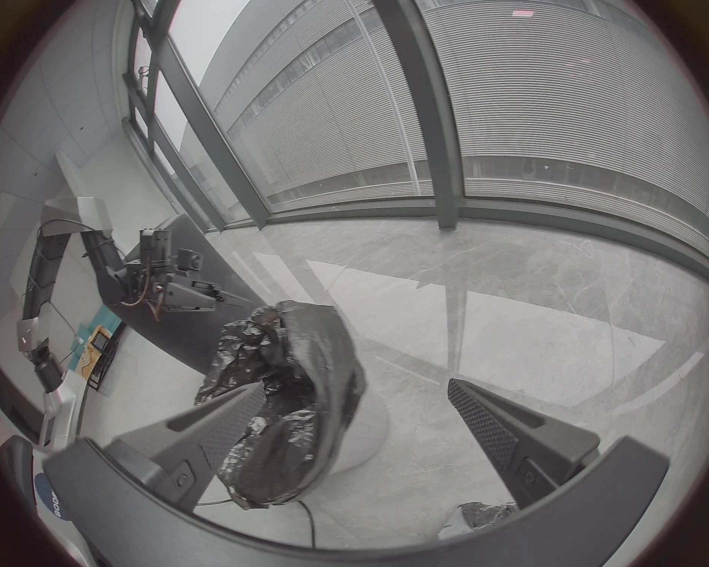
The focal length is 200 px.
closest between the surface at x=196, y=206 and the surface at x=499, y=244: The surface at x=499, y=244.
closest between the surface at x=508, y=345 and the surface at x=185, y=276: The surface at x=185, y=276.
closest between the surface at x=288, y=233 and the surface at x=397, y=451: The surface at x=397, y=451.
line length the surface at x=499, y=244 to the surface at x=511, y=396: 0.422 m.
the surface at x=511, y=396 camera depth: 0.262 m.
the surface at x=397, y=451 distance from the surface at x=288, y=233: 1.225 m.
